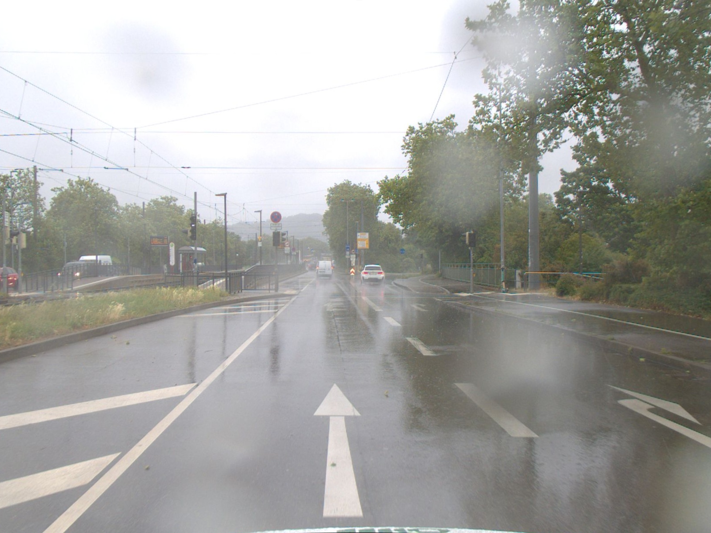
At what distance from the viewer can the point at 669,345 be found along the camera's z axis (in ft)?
42.1

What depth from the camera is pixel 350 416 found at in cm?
753

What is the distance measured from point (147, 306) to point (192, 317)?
1462mm

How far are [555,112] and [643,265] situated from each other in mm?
7802

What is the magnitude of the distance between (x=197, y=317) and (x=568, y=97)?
11.8 meters

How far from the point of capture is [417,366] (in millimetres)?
10976

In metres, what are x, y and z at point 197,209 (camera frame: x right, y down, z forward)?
(-7.41, -2.55, 33.64)

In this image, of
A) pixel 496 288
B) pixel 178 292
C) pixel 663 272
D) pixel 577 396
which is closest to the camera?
pixel 577 396

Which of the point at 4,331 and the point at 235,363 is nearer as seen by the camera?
the point at 235,363

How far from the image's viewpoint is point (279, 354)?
37.9 m

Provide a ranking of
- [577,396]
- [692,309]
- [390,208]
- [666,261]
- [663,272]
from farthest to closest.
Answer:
[390,208], [663,272], [666,261], [692,309], [577,396]

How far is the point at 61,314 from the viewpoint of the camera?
52.6ft

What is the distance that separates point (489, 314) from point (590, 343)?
7.71 m

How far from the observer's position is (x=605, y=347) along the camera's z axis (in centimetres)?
1437

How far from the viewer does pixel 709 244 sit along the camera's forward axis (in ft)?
59.1

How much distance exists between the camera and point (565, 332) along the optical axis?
16451 millimetres

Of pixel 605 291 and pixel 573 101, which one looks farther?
pixel 605 291

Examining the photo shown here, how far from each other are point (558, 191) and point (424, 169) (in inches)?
858

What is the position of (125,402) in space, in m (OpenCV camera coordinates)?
(-2.58, 1.45, 8.05)

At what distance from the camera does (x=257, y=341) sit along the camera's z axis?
1433 cm

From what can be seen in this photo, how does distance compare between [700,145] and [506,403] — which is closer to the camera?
[506,403]

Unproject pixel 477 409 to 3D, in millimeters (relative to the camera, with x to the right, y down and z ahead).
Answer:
(1341, 1495, 7868)

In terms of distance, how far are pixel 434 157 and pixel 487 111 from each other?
145 feet
